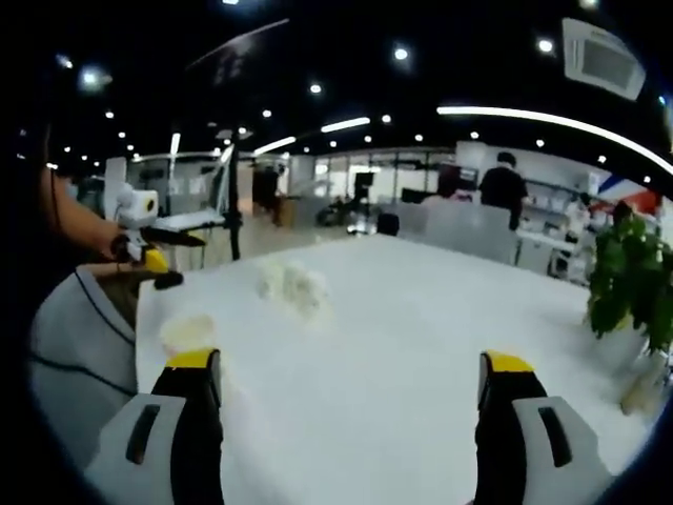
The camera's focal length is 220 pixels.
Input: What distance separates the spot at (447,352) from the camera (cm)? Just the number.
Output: 32.0
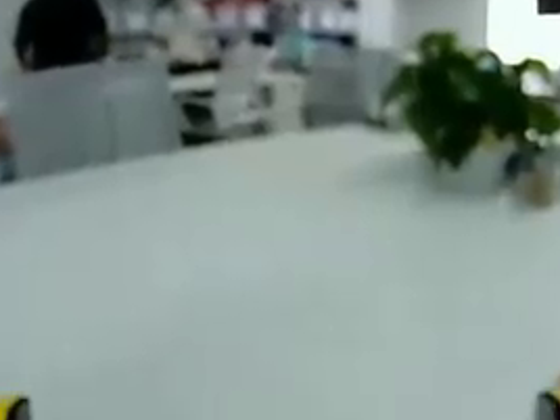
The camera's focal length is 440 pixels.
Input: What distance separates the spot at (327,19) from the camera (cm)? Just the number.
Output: 580.0
